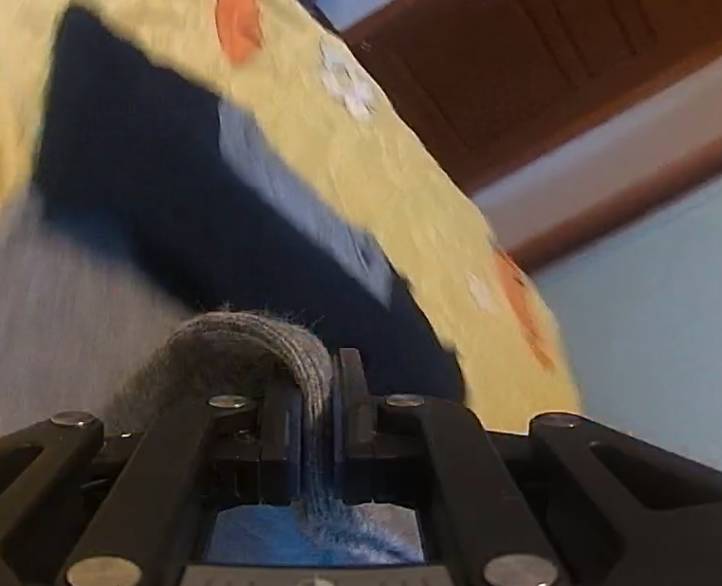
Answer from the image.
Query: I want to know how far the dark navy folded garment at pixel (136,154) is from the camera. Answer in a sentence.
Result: The depth is 0.345 metres.
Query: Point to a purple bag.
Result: I'd need a view that shows the purple bag, and this one doesn't.
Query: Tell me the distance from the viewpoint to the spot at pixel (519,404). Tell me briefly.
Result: Somewhere near 0.777 metres.
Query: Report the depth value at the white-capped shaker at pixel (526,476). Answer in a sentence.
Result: This photo doesn't show any white-capped shaker.
